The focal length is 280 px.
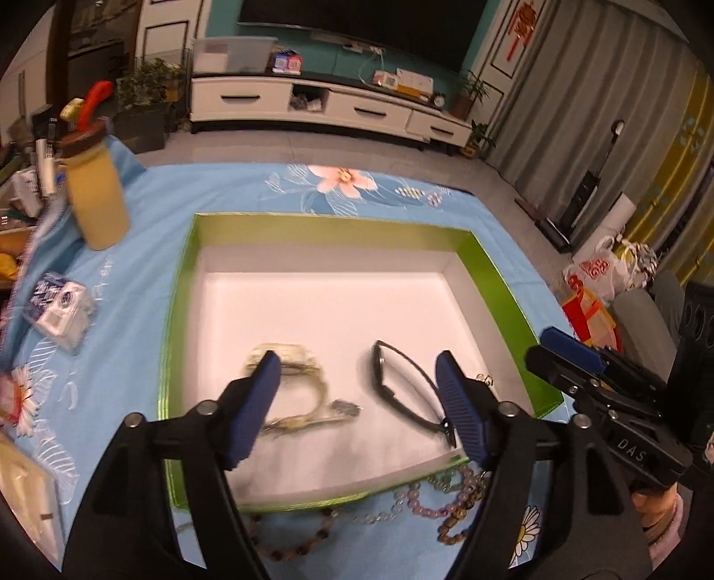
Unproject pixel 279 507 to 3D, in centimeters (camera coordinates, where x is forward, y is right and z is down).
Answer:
(8.9, -3.5, 10.1)

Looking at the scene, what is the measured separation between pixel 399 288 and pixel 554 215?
2.256m

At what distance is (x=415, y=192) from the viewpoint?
18.34 inches

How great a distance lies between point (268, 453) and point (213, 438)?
125mm

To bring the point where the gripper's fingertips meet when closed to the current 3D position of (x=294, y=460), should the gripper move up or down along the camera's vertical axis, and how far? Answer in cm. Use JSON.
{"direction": "down", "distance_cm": 9.1}

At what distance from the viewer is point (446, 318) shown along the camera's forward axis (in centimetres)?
28.8

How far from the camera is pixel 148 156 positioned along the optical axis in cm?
106.5

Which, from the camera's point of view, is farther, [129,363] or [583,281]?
[583,281]

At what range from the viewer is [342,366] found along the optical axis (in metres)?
0.221

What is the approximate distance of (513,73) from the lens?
5.456ft

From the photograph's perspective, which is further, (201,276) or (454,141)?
(454,141)

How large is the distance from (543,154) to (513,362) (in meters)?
2.429

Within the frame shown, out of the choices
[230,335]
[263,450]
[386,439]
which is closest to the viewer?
[263,450]

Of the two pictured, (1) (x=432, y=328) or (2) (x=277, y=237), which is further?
(1) (x=432, y=328)

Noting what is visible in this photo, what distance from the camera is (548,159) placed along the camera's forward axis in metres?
1.728

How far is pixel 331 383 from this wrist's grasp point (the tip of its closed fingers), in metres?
0.093

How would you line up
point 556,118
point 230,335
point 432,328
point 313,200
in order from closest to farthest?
point 230,335
point 432,328
point 313,200
point 556,118

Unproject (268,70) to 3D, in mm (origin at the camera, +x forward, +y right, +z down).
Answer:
(1206, -524, -1263)

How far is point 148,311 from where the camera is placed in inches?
7.67

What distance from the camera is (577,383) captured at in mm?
107

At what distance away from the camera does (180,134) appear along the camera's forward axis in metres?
1.270

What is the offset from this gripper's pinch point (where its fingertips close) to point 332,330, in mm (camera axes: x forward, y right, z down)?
(112, -21, 8)

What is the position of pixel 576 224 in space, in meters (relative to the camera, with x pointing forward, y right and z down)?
(1.584, 1.704, -0.456)

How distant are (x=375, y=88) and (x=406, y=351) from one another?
1829 millimetres

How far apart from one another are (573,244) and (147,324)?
2459 millimetres

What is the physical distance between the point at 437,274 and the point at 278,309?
19.5 cm

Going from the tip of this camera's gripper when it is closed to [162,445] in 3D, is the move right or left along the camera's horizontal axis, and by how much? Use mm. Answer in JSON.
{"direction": "left", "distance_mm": 59}
